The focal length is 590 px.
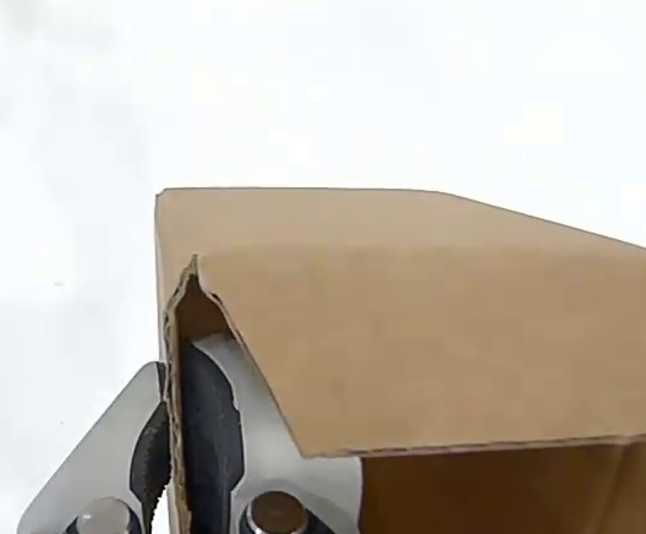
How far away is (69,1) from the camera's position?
38.9 cm

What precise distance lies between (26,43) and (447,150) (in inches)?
11.02

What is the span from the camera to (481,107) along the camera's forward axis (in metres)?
0.402

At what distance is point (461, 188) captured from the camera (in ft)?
1.303

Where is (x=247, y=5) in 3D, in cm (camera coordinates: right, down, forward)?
(-5.1, -16.2, 39.7)

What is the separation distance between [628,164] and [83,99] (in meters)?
0.346

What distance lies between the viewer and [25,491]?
0.360 m

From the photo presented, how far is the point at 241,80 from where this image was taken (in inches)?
15.54

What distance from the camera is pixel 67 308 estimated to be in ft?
1.228

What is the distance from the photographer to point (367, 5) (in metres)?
0.402

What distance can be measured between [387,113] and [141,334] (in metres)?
0.212

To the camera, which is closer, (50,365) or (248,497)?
(248,497)

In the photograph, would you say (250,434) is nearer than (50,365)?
Yes

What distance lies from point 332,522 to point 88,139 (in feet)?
1.180

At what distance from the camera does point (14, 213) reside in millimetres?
377

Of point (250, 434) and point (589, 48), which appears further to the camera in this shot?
point (589, 48)

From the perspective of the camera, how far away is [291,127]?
0.394 meters

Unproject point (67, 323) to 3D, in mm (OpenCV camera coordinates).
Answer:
(-173, 37, 373)

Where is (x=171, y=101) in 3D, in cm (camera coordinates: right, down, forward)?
(-10.0, -10.5, 39.0)

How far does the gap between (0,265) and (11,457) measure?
13.3cm

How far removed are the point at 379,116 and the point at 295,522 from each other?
0.346 metres
